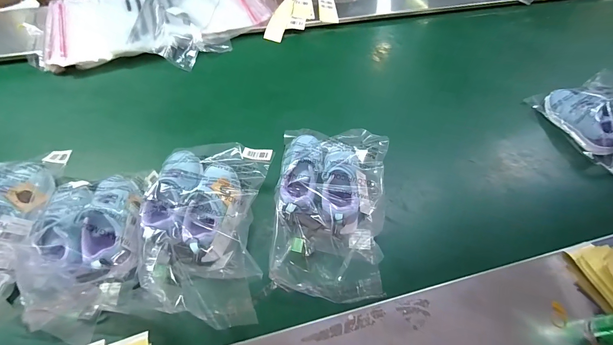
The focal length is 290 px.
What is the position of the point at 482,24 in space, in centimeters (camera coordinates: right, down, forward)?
(53.8, -45.3, 87.8)

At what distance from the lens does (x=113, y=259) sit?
1.372 ft

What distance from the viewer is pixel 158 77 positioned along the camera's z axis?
0.713 meters

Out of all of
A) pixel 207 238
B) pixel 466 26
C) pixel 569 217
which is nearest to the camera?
pixel 207 238

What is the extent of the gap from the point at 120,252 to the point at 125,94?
0.420 metres

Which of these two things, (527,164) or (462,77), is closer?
(527,164)

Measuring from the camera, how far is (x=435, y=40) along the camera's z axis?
2.845 feet

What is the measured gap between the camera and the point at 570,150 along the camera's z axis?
61.2cm

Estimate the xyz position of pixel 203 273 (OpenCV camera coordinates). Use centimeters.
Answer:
(-15.0, 14.8, 41.8)

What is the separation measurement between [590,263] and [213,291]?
586 millimetres

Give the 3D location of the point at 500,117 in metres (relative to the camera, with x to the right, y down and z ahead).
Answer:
(0.494, -0.140, 0.729)

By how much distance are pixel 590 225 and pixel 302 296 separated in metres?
0.529

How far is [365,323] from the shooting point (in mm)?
408

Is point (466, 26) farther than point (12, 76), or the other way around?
point (466, 26)

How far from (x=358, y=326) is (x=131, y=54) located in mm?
795

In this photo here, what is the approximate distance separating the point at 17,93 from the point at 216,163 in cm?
57.7

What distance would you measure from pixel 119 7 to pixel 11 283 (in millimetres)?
741

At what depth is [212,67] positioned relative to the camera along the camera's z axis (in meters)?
0.746

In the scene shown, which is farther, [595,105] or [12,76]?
[12,76]

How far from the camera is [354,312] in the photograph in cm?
41.8

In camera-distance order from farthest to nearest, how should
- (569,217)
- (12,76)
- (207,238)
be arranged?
(12,76)
(569,217)
(207,238)

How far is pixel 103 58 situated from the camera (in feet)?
2.321

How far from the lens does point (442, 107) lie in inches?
32.33
